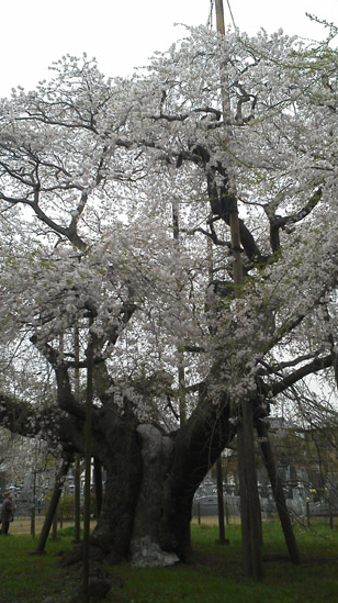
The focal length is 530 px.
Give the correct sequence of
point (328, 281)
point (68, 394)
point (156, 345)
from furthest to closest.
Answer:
point (68, 394), point (156, 345), point (328, 281)

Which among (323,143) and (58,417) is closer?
(323,143)

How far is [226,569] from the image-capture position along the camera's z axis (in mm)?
8598

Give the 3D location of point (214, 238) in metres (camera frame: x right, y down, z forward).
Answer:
(0.87, -1.19, 10.11)

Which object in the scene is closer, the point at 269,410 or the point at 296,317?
the point at 296,317

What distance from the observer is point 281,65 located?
5.42 metres

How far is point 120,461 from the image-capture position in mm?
9672

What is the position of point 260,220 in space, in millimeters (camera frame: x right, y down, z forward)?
(2090, -1852, 12116)

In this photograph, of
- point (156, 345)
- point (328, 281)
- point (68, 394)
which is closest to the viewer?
point (328, 281)

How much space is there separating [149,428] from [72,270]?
441 centimetres

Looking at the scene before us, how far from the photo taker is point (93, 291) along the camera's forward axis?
6.52m

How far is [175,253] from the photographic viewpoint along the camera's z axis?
27.6 feet

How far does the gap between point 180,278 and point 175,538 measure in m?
4.54

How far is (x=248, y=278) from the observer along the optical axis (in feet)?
25.8

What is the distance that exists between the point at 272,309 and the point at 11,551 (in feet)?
27.1

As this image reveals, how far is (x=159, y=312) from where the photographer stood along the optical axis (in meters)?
7.57

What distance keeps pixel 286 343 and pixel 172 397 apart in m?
3.21

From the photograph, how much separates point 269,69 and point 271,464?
21.5 ft

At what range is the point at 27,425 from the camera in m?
10.4

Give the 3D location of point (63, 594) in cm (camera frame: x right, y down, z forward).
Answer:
(-135, 374, 670)

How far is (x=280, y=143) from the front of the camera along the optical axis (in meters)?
9.04

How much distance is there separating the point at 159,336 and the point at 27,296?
228cm
